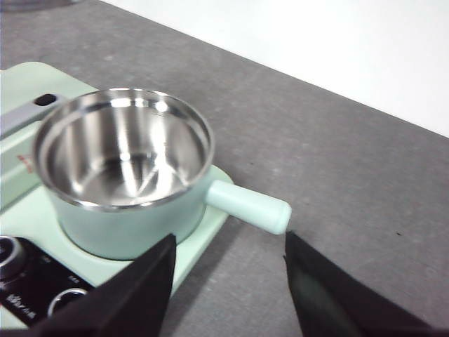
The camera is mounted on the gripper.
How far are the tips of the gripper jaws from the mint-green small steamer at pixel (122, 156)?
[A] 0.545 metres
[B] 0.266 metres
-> B
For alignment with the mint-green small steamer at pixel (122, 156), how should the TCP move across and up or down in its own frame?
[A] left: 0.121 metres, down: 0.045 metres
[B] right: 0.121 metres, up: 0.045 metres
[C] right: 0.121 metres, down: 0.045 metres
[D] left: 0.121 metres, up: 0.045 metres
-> A
